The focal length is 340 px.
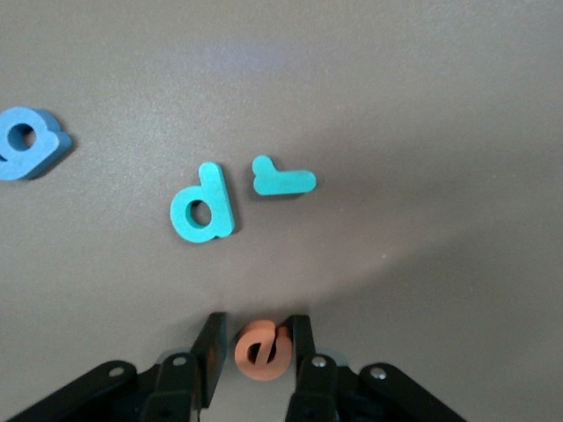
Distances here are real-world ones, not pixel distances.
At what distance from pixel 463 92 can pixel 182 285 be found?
0.486 ft

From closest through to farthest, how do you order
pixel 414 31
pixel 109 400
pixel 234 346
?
1. pixel 109 400
2. pixel 414 31
3. pixel 234 346

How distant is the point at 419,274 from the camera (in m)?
0.15

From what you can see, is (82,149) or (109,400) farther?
(82,149)

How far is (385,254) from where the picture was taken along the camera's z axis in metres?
0.15

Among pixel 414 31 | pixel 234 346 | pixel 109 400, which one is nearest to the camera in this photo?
pixel 109 400

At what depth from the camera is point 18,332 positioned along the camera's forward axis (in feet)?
0.52

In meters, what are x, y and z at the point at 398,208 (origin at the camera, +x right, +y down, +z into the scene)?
(0.051, -0.002, 0.149)

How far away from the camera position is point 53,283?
0.507 ft

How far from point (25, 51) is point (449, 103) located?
7.04 inches

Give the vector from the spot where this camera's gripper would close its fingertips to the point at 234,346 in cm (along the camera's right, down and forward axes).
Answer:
(-1.2, 0.3, -0.4)

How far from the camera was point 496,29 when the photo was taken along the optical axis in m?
0.14

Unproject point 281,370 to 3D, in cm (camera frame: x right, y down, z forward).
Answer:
(-0.1, 7.0, 14.9)

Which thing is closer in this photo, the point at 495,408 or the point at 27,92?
the point at 27,92

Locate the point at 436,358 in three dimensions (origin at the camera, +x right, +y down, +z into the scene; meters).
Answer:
(0.072, 0.069, 0.159)

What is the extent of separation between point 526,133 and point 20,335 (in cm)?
24.6

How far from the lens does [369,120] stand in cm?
14.4

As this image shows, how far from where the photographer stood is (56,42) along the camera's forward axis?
14.0cm

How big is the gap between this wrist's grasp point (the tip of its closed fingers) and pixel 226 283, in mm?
33

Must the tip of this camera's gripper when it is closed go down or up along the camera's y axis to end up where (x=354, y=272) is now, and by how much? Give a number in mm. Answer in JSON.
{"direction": "up", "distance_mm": 33}

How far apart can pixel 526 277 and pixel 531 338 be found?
3.0 centimetres

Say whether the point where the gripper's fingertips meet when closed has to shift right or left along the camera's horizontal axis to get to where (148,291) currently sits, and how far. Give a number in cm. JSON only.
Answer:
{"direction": "left", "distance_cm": 5.1}

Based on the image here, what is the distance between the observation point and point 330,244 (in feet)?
0.50

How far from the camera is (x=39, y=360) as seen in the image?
160mm

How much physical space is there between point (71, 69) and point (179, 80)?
46 mm

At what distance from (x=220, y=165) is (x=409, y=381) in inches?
4.23

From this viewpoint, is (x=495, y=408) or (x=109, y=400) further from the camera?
(x=495, y=408)
